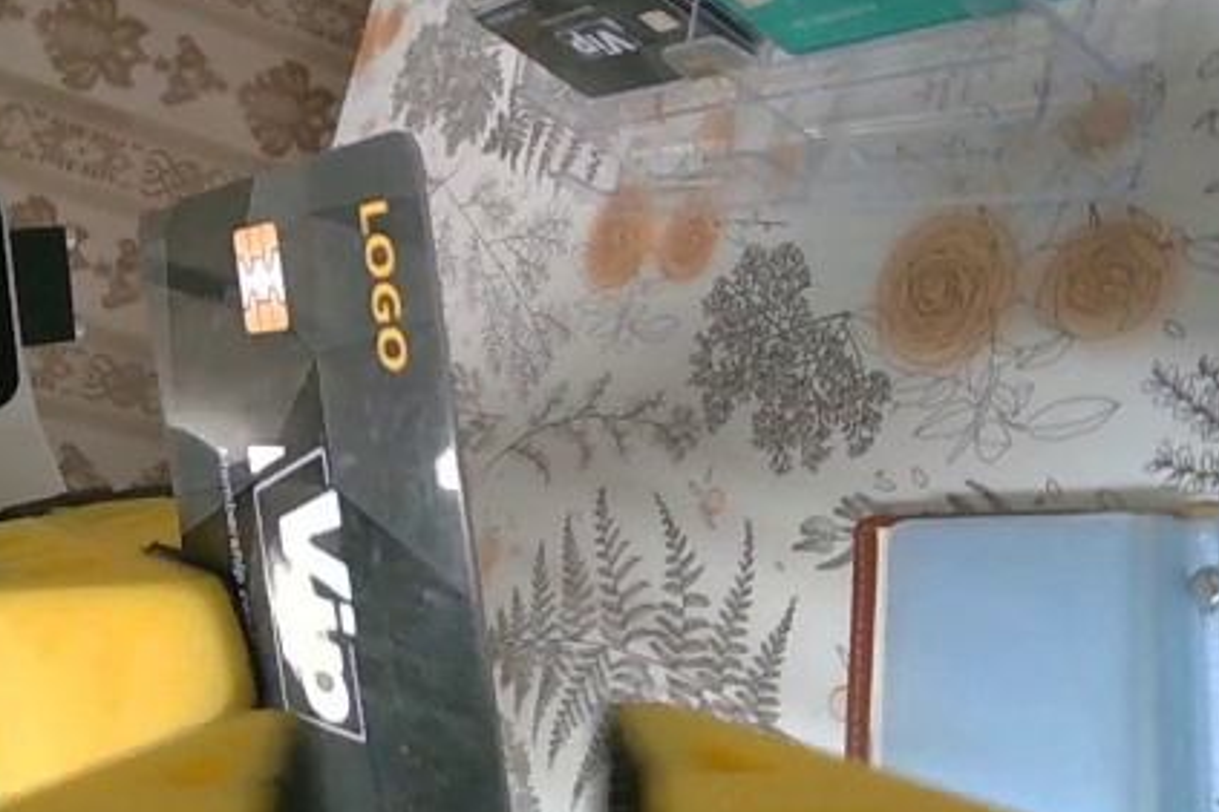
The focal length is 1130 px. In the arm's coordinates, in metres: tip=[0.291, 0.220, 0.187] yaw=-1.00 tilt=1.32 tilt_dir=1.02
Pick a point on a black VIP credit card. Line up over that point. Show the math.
Black VIP credit card: at (332, 562)
Going straight down, the gripper lands at: (497, 764)
Error right in the picture ≈ -0.011 m
Error up in the picture ≈ 0.020 m
Picture right, in the arm's axes = (cos(yaw), sin(yaw)) = (cos(-1.00), sin(-1.00)) = (0.540, -0.841)
Picture up, in the arm's axes = (-sin(yaw), cos(yaw)) = (0.841, 0.540)
Move = error right · picture right + error up · picture up = -0.011 · (0.540, -0.841) + 0.020 · (0.841, 0.540) = (0.011, 0.020) m
New position = tip + move = (0.291, 0.220) + (0.011, 0.020) = (0.302, 0.240) m
Length of the move = √(0.011² + 0.020²) = 0.023 m
Lined up already (within 0.02 m)? 0.023 ≥ 0.02, so no
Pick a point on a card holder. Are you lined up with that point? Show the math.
Card holder: at (1070, 706)
Going straight down, the gripper lands at: (497, 764)
Error right in the picture ≈ -0.042 m (measured parallel to the ground, though from here the point appears right of the landing spot)
Error up in the picture ≈ 0.038 m
Picture right, in the arm's axes = (cos(yaw), sin(yaw)) = (cos(-1.00), sin(-1.00)) = (0.540, -0.841)
Picture up, in the arm's axes = (-sin(yaw), cos(yaw)) = (0.841, 0.540)
Move = error right · picture right + error up · picture up = -0.042 · (0.540, -0.841) + 0.038 · (0.841, 0.540) = (0.009, 0.056) m
New position = tip + move = (0.291, 0.220) + (0.009, 0.056) = (0.300, 0.276) m
Length of the move = √(0.009² + 0.056²) = 0.057 m
Lined up (within 0.02 m)? 0.057 ≥ 0.02, so no
